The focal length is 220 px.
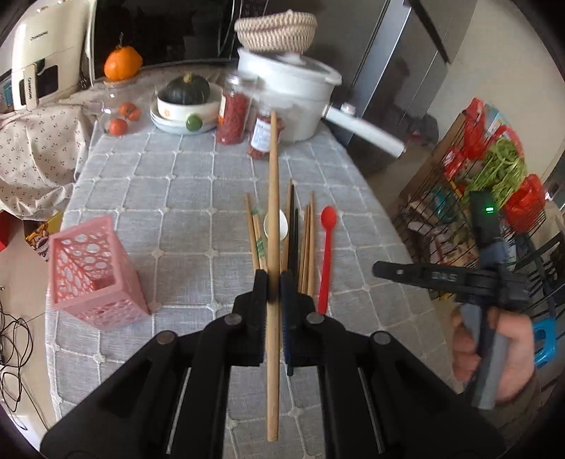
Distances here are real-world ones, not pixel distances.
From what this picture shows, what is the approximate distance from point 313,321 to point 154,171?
1.192 feet

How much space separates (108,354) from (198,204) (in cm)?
25.0

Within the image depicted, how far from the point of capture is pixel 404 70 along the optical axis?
479 mm

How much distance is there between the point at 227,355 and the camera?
6.5cm

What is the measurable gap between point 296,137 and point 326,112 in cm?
9.4

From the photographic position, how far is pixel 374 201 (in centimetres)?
43.6

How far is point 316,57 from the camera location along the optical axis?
53.4 centimetres

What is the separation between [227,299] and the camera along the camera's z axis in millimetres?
245

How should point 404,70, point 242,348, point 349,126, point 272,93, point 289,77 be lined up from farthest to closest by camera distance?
point 404,70, point 349,126, point 272,93, point 289,77, point 242,348

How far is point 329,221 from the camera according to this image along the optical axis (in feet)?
1.195

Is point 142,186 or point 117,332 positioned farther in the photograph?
point 142,186

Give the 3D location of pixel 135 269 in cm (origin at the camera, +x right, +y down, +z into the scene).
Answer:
(-17.4, 6.0, 23.2)

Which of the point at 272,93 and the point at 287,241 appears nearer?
the point at 287,241

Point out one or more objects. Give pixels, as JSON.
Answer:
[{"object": "long wooden chopstick", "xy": [272, 198]}, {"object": "pink perforated holder", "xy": [93, 272]}]

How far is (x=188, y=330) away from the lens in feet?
0.689

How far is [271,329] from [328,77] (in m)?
0.445

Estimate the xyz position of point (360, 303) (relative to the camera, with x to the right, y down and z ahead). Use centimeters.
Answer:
(12.8, 11.8, 28.3)

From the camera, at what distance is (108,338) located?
0.169 m
